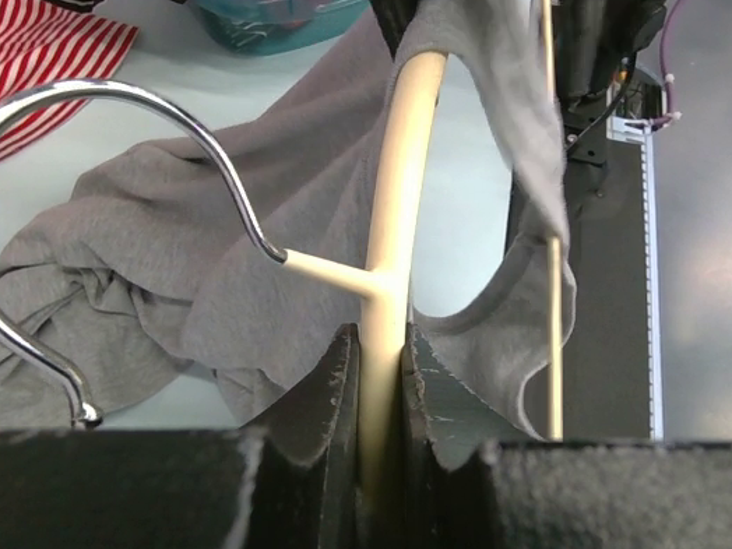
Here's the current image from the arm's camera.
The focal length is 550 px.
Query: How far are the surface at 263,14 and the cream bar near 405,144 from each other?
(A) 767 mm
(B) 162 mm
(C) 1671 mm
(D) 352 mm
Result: (D) 352 mm
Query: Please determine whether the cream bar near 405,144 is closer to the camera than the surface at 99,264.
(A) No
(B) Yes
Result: (B) Yes
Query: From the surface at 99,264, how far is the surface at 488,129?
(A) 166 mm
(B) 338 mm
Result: (B) 338 mm
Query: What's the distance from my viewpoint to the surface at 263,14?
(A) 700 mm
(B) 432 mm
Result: (B) 432 mm
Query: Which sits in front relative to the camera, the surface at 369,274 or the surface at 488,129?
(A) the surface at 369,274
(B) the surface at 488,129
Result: (A) the surface at 369,274
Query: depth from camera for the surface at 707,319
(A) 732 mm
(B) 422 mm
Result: (B) 422 mm
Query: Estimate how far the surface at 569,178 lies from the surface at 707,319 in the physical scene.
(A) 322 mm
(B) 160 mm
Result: (B) 160 mm
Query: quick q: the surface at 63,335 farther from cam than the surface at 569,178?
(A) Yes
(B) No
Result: (B) No
